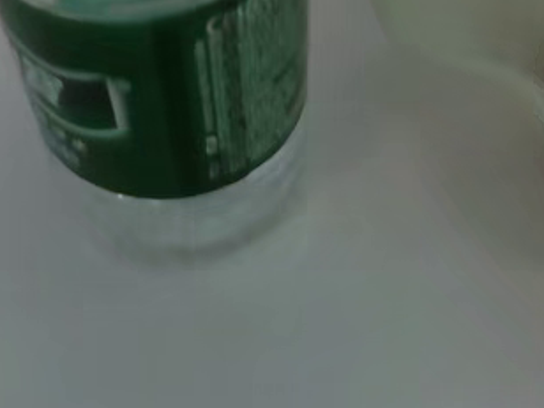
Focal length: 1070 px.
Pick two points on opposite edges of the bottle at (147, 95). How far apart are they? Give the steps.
Physical size ≈ 5.6 cm
Edges: (27, 95), (306, 95)
Size in the image = 306 - 27 = 279 px
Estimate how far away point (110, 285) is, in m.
0.249
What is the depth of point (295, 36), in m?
0.202
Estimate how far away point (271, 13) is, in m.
0.187
